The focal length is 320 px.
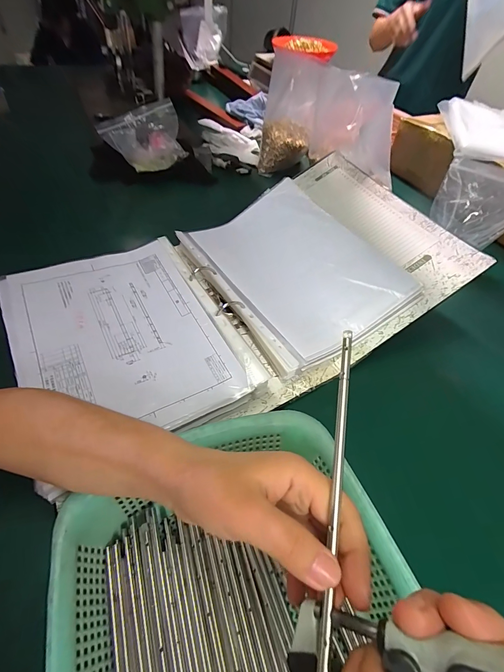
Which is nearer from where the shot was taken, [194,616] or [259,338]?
[194,616]

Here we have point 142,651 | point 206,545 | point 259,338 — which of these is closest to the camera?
point 142,651

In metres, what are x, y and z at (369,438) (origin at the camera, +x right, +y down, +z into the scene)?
(0.134, 0.117, 0.372)

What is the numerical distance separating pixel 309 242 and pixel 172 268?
0.723ft

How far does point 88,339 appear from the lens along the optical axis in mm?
386

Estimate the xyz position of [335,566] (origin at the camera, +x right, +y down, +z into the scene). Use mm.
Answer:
(40, 109, 155)

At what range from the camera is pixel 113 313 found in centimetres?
41.8

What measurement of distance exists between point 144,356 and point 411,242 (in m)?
0.43

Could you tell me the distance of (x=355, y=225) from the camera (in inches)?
21.19

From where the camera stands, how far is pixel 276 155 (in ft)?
2.60

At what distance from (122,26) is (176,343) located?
1.29m

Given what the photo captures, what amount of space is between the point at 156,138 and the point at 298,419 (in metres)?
0.66

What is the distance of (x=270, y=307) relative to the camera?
1.586ft

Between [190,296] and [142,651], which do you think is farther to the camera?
[190,296]

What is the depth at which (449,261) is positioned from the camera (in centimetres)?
47.9

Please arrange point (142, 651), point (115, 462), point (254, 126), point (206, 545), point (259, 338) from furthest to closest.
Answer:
point (254, 126)
point (259, 338)
point (206, 545)
point (142, 651)
point (115, 462)

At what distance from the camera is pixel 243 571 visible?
261mm

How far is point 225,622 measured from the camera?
24.0 centimetres

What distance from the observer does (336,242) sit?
0.52 meters

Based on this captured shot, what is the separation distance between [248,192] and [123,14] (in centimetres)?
79.1

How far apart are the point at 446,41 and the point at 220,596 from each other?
4.986 feet

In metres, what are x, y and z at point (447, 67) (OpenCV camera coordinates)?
(0.632, -0.867, 1.053)

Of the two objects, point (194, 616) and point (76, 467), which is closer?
point (76, 467)
